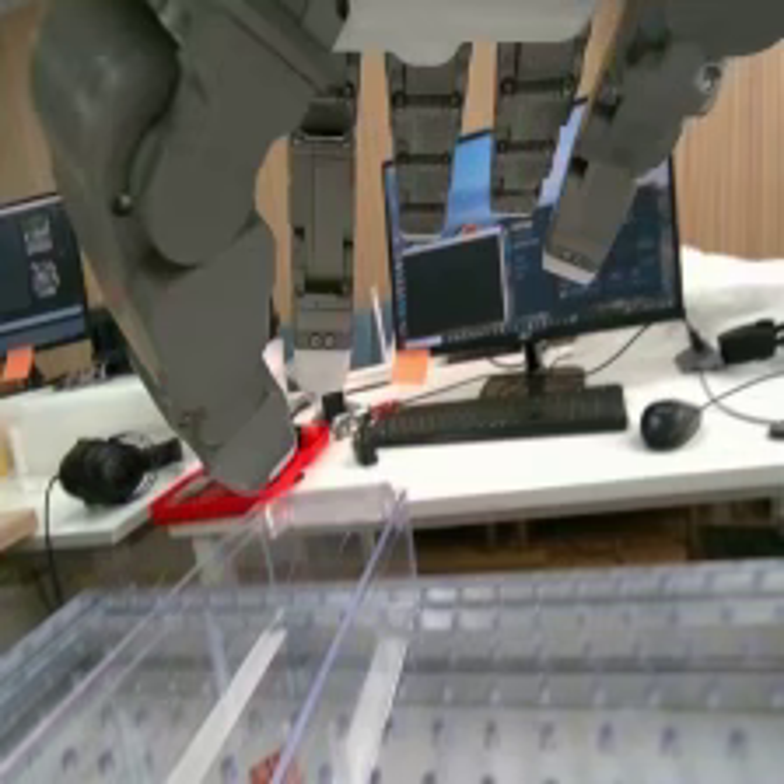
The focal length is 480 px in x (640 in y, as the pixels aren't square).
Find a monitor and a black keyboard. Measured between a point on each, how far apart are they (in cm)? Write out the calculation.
Monitor: pixel (43, 274), depth ≈ 142.8 cm
Black keyboard: pixel (596, 411), depth ≈ 73.8 cm
Gap in the image plane ≈ 139.9 cm
Depth gap = 142.8 - 73.8 = 69.0 cm
Total distance = sqrt(gap in the image plane^2 + depth gap^2) = sqrt(139.9^2 + 69.0^2) = 156.0 cm
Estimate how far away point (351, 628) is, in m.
0.193
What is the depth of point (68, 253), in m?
1.420
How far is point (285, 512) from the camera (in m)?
0.321
